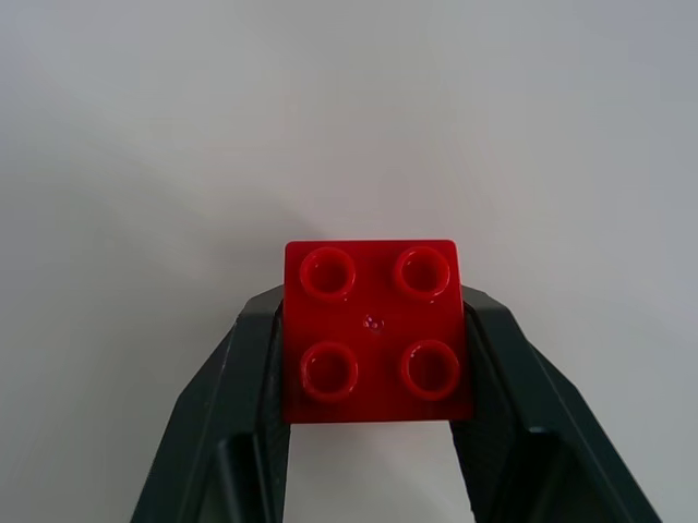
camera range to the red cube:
7.6 cm
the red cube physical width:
3.2 cm
